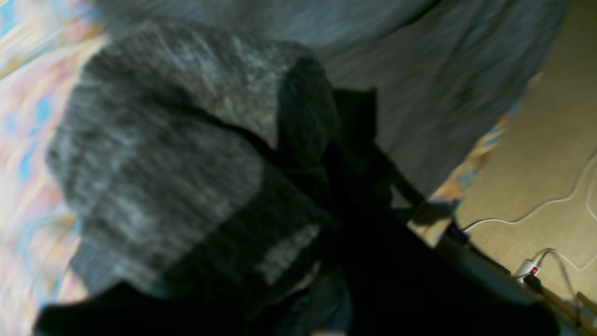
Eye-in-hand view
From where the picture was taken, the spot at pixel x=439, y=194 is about 18.6 centimetres away.
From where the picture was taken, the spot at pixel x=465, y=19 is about 16.2 centimetres away.
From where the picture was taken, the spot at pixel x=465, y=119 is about 17.5 centimetres away.
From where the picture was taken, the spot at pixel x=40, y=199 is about 17.8 centimetres away.
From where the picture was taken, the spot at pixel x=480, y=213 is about 89.0 centimetres away.
